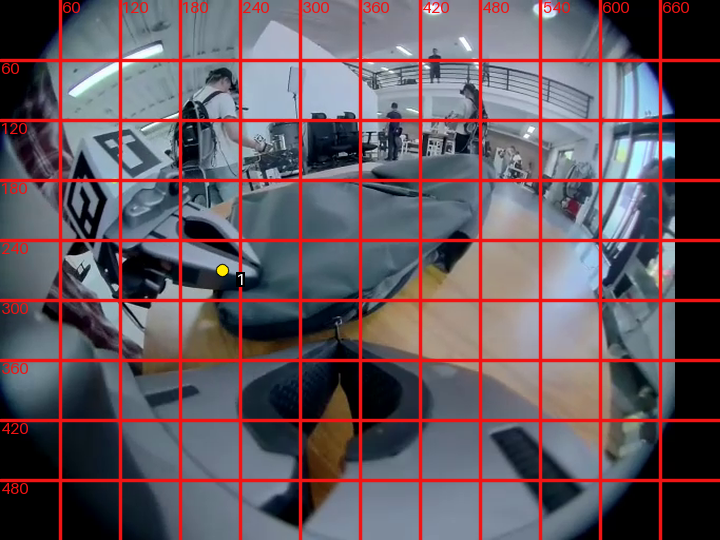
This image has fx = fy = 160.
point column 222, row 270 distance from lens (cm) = 10
